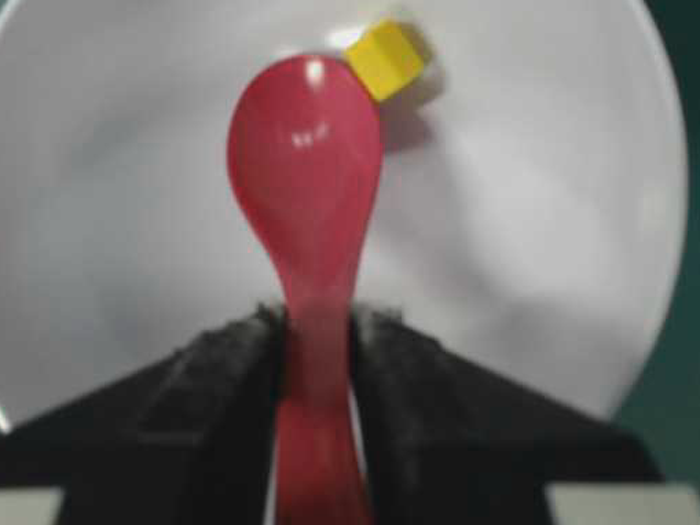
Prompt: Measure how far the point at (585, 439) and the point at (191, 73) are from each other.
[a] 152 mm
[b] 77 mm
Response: a

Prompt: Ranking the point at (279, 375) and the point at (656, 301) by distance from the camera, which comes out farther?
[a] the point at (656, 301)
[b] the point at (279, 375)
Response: a

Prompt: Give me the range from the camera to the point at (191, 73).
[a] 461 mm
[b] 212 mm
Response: b

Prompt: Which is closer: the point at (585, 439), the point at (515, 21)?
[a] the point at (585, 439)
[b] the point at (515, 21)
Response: a

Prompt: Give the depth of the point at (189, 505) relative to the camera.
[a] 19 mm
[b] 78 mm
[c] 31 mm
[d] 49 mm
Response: b

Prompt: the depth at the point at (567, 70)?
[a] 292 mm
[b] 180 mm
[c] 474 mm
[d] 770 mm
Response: b

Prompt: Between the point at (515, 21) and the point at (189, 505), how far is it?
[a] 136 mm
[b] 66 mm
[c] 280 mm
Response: a

